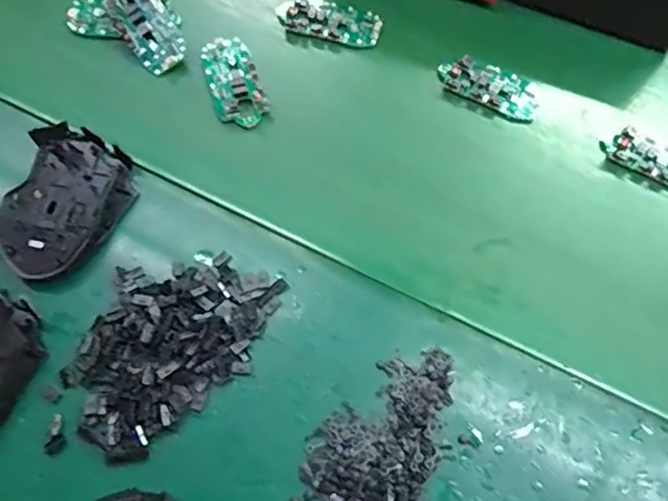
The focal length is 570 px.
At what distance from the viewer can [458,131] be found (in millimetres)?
509

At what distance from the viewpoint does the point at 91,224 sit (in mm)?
441

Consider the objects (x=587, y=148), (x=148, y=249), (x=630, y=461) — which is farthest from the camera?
(x=587, y=148)

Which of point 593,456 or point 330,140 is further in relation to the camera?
point 330,140

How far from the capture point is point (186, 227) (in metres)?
0.461

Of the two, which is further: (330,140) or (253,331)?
(330,140)

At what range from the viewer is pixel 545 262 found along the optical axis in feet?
1.489

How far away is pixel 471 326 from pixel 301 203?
17.3 centimetres

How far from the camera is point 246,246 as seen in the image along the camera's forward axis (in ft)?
1.490

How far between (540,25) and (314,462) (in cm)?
45.6

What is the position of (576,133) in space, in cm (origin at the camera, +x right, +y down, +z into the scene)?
(22.2, -10.7, 50.5)

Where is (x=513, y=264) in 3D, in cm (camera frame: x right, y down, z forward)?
(14.6, 1.2, 45.1)

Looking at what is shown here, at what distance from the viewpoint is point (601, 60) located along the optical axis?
0.554 meters

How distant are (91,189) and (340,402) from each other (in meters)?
0.248

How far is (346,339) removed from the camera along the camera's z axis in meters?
0.425

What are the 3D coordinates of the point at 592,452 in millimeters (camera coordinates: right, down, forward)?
(182, 143, 387)

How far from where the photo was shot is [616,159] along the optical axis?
1.602ft

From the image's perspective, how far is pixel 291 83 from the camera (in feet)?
1.723

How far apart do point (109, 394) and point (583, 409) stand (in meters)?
0.338

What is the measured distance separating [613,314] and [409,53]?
0.991 ft

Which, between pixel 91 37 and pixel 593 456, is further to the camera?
pixel 91 37

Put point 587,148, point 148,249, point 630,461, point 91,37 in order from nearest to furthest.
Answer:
point 630,461 → point 148,249 → point 587,148 → point 91,37

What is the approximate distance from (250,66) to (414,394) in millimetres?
327
